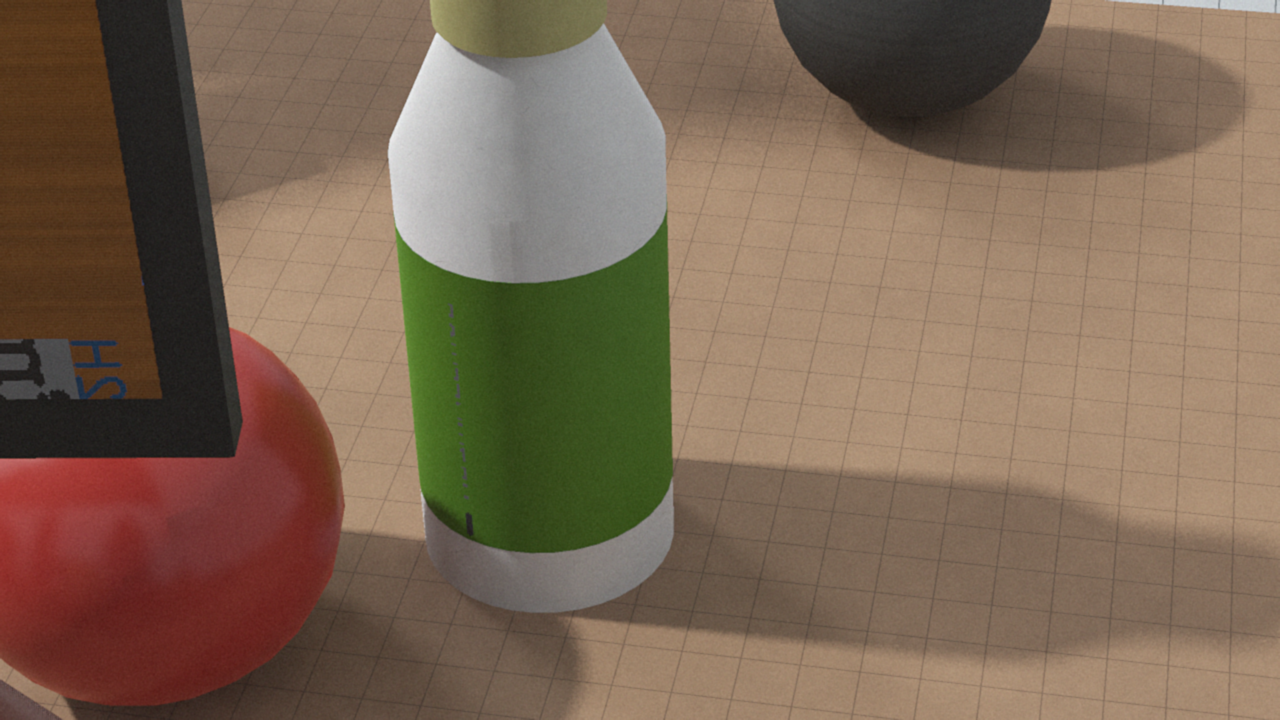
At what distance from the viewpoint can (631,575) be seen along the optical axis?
0.502m

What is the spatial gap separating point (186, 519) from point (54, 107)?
117mm

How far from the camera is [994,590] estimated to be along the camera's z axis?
1.645 feet

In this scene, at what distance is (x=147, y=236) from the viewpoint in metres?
0.354

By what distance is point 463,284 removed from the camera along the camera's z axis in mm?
457

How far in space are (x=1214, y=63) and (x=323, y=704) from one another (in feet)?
0.979

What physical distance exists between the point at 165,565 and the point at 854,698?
0.127 meters

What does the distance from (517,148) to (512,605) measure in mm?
100

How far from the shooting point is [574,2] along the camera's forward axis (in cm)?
43.6

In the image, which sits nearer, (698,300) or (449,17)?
(449,17)

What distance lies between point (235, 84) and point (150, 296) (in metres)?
0.306

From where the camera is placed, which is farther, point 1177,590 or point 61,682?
point 1177,590

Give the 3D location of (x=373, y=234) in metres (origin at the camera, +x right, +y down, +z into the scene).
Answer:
(-0.061, -0.029, 0.603)

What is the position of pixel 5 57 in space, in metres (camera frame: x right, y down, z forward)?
(-0.081, -0.039, 0.337)

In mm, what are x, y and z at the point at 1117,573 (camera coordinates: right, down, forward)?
(91, 41, 505)

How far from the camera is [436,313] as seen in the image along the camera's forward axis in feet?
1.526

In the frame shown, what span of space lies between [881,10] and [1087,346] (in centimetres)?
9.3

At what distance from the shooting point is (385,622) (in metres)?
0.498

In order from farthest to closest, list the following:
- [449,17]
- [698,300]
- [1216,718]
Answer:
[698,300]
[1216,718]
[449,17]

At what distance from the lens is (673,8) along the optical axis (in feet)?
2.242

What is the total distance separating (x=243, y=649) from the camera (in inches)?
18.03

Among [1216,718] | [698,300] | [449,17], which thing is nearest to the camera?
[449,17]
